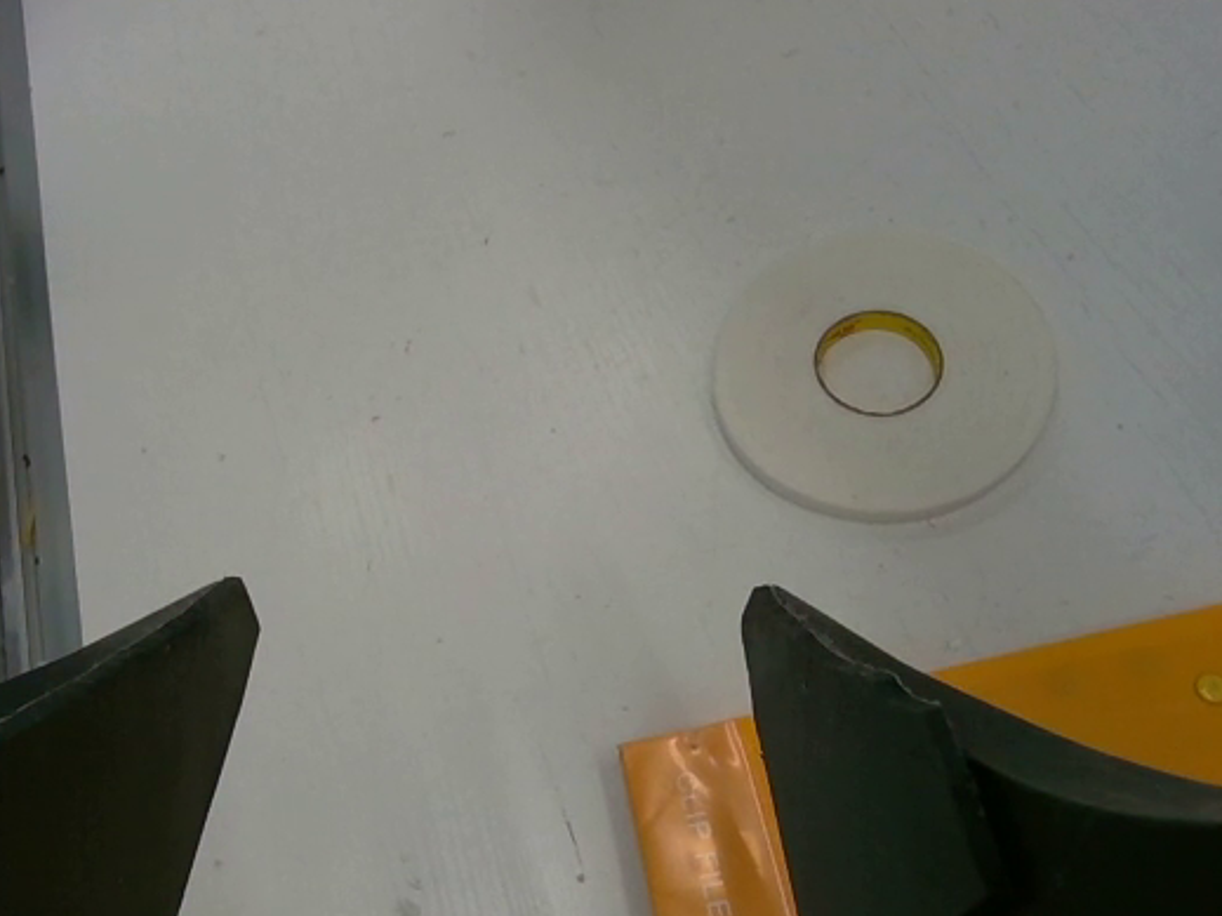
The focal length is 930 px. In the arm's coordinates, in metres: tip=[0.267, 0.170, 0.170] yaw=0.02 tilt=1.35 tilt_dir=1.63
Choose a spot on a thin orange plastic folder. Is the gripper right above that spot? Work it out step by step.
Thin orange plastic folder: pixel (1180, 693)
Going straight down, the gripper lands at: (615, 774)
Error right in the image ≈ 0.157 m
Error up in the image ≈ 0.013 m
Image right, in the arm's axes = (cos(yaw), sin(yaw)) = (cos(0.02), sin(0.02)) = (1.000, 0.020)
Image up, in the arm's axes = (-sin(yaw), cos(yaw)) = (-0.020, 1.000)
Move = error right × image right + error up × image up = 0.157 × (1.000, 0.020) + 0.013 × (-0.020, 1.000) = (0.157, 0.016) m
Goal = tip + move = (0.267, 0.170) + (0.157, 0.016) = (0.424, 0.186) m
Distance to move = √(0.157² + 0.016²) = 0.158 m
Lined up (within 0.02 m)? 0.158 ≥ 0.02, so no
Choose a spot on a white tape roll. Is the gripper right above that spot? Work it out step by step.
White tape roll: pixel (914, 462)
Going straight down, the gripper lands at: (615, 774)
Error right in the image ≈ 0.102 m
Error up in the image ≈ 0.094 m
Image right, in the arm's axes = (cos(yaw), sin(yaw)) = (cos(0.02), sin(0.02)) = (1.000, 0.020)
Image up, in the arm's axes = (-sin(yaw), cos(yaw)) = (-0.020, 1.000)
Move = error right × image right + error up × image up = 0.102 × (1.000, 0.020) + 0.094 × (-0.020, 1.000) = (0.100, 0.096) m
Goal = tip + move = (0.267, 0.170) + (0.100, 0.096) = (0.367, 0.266) m
Distance to move = √(0.100² + 0.096²) = 0.139 m
Lined up (within 0.02 m)? 0.139 ≥ 0.02, so no
